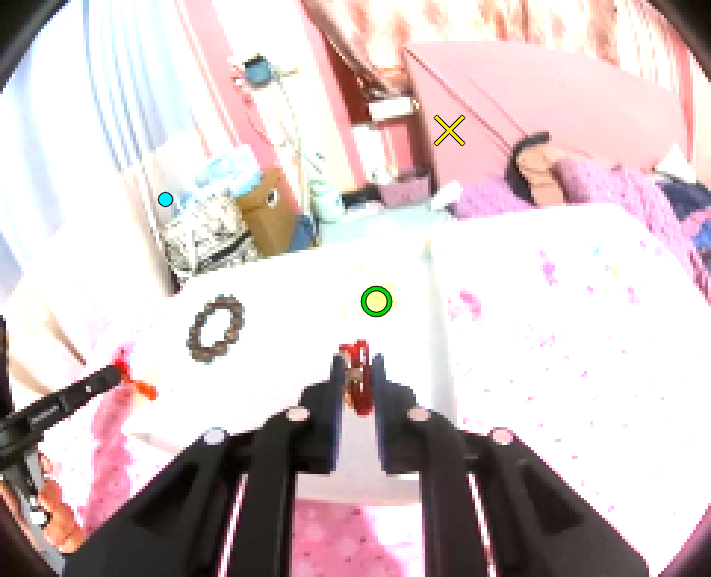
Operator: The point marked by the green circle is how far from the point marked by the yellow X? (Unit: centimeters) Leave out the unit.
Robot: 77.0
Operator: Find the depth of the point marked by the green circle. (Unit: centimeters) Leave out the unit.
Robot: 24.0
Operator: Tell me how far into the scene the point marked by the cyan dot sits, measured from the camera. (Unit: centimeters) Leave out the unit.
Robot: 65.3
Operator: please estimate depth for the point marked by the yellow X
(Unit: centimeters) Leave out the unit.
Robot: 72.8
